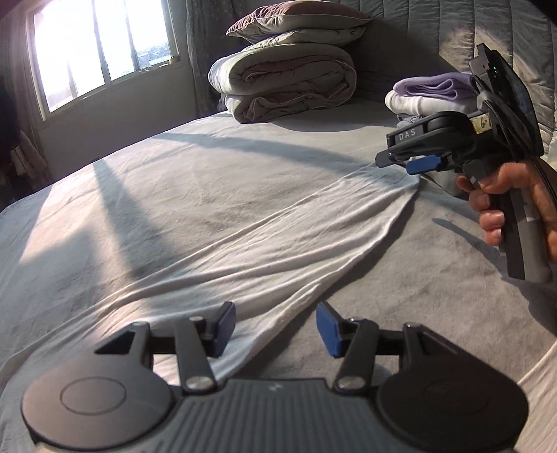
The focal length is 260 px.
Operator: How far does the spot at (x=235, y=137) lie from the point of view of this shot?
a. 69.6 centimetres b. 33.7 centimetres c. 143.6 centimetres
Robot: a. 69.6 centimetres
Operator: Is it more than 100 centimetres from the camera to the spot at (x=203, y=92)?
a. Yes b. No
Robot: a. Yes
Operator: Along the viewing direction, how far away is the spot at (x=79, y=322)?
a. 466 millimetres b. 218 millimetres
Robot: b. 218 millimetres
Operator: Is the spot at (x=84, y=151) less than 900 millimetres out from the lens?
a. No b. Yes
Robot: a. No
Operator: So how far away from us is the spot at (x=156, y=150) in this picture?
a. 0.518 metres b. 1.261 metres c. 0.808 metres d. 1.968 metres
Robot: c. 0.808 metres
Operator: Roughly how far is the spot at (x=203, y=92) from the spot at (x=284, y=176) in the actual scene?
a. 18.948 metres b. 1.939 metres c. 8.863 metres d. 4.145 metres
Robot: b. 1.939 metres
